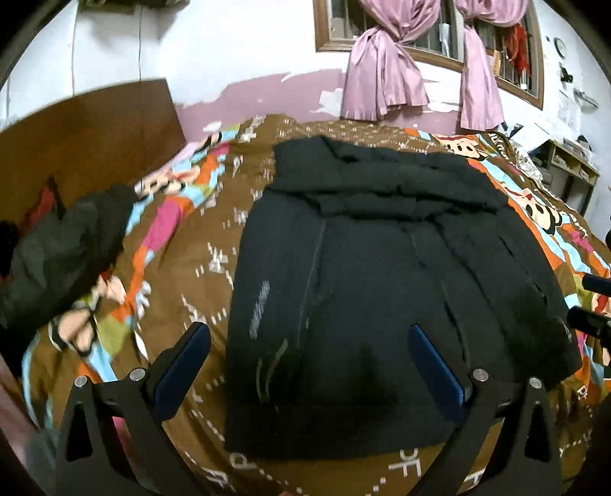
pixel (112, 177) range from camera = 62 cm.
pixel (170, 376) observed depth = 7 cm.
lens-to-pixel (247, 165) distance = 60 cm.
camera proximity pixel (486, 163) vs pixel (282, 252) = Pixel (282, 252).
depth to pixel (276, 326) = 19 cm.
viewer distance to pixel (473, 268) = 23 cm.
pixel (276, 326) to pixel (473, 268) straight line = 23 cm.
